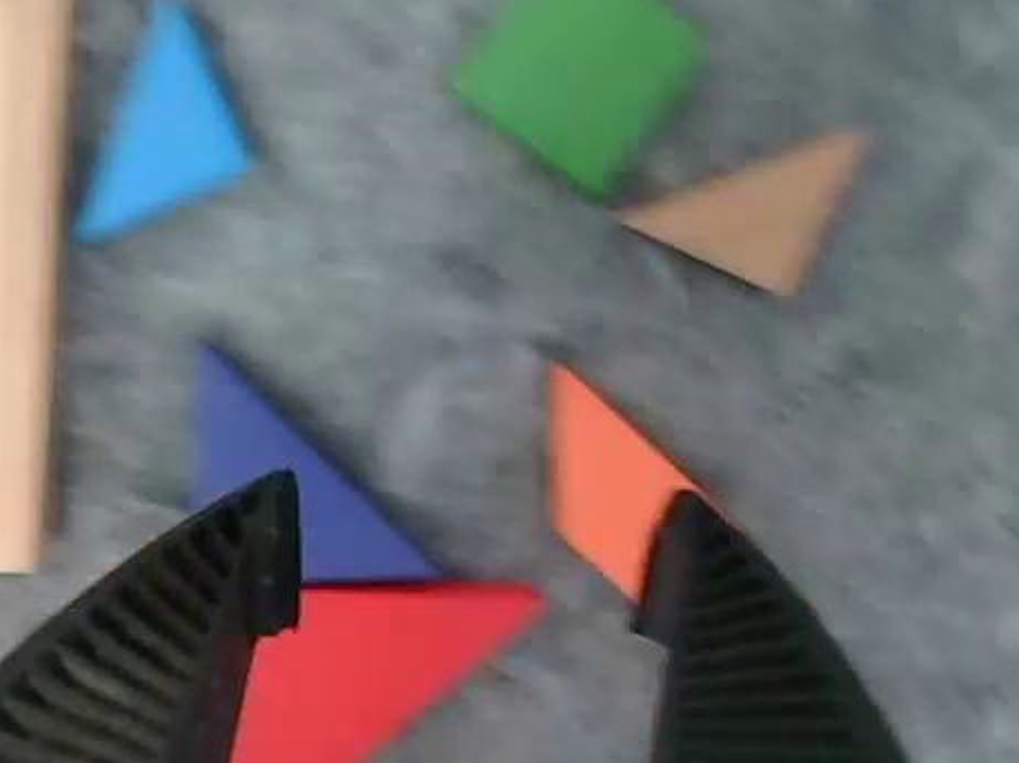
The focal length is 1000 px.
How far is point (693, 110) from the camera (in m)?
0.202
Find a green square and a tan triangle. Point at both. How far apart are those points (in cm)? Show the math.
Green square: pixel (577, 56), depth ≈ 19.1 cm
Tan triangle: pixel (757, 212), depth ≈ 20.1 cm
Offset across the image ≈ 4.7 cm
Depth offset = 20.1 - 19.1 = 1.0 cm
Distance = sqrt(offset across the image^2 + depth offset^2) = sqrt(4.7^2 + 1.0^2) = 4.8 cm
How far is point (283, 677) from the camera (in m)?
0.205
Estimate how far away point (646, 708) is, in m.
0.219
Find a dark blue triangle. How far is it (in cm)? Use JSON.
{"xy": [334, 532], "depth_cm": 20.1}
